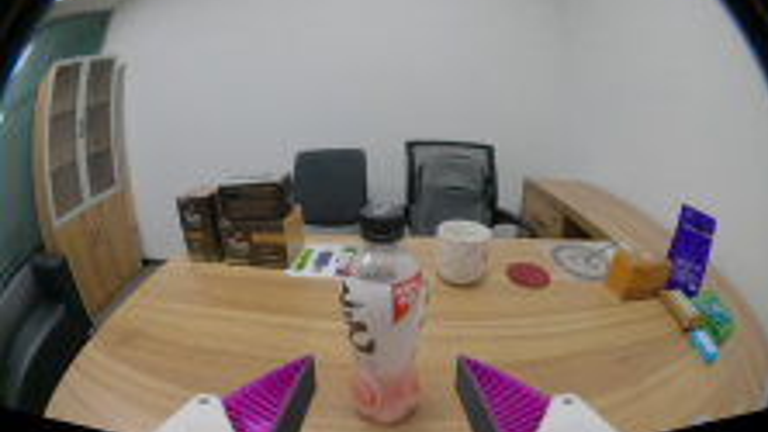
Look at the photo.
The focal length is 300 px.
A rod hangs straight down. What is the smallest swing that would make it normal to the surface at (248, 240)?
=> ~89°
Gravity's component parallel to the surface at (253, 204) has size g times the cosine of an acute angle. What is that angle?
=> ~0°
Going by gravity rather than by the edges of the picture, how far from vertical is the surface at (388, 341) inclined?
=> ~4°
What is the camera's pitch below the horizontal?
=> ~19°
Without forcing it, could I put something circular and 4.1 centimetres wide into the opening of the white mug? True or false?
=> true
